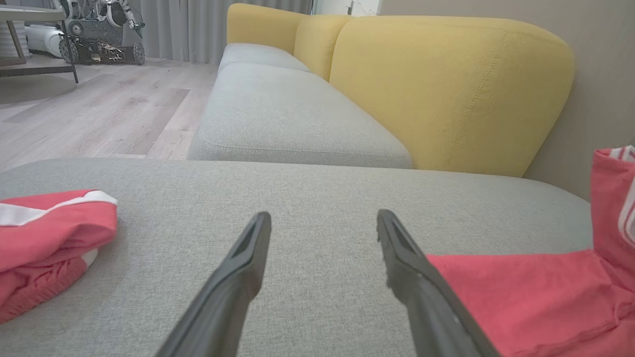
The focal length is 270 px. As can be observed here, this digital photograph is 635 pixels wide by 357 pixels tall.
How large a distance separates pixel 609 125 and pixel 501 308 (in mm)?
678

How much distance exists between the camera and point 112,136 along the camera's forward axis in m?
1.255

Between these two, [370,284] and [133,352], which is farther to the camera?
[370,284]

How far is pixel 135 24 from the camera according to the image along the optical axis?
264.3 cm

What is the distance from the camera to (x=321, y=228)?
0.299m

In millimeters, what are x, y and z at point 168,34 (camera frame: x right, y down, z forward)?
(-1661, -1605, 3079)

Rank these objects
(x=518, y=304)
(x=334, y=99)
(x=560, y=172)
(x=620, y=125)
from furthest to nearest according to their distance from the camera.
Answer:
(x=334, y=99) > (x=560, y=172) > (x=620, y=125) > (x=518, y=304)

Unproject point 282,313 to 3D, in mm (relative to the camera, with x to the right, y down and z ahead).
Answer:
(-27, 106, 205)

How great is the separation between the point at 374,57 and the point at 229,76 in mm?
576

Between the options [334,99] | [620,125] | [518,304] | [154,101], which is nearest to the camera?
[518,304]

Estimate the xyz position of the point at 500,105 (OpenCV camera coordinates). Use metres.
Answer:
(0.420, -0.168, 0.612)

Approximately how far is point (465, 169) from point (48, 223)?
76.5cm

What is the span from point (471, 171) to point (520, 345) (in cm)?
57.0

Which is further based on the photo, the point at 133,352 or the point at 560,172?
the point at 560,172

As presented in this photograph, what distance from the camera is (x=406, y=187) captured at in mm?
428

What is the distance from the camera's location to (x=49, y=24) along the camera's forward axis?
2.356 metres

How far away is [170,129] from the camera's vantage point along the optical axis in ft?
4.696

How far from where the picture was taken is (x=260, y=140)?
1.995ft

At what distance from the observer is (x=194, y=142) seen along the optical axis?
615 mm

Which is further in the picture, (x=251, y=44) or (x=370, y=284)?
(x=251, y=44)

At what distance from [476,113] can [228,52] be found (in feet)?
6.028

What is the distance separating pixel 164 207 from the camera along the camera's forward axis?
298 mm

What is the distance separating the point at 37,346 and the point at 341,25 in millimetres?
1707
